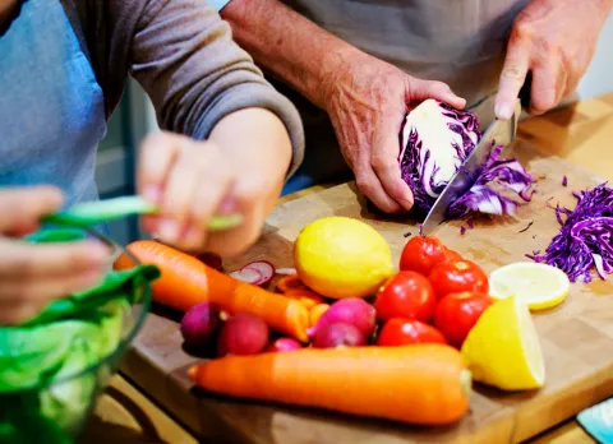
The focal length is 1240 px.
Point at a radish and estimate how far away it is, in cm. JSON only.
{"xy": [349, 317], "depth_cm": 91.3}
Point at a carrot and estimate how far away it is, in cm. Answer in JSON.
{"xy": [350, 382], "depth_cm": 85.9}
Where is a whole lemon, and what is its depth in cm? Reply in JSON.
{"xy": [342, 258], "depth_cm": 96.8}
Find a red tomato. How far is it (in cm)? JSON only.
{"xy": [408, 333], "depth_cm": 89.4}
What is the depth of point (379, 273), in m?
0.98
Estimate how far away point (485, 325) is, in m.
0.88
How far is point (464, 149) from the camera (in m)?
1.17
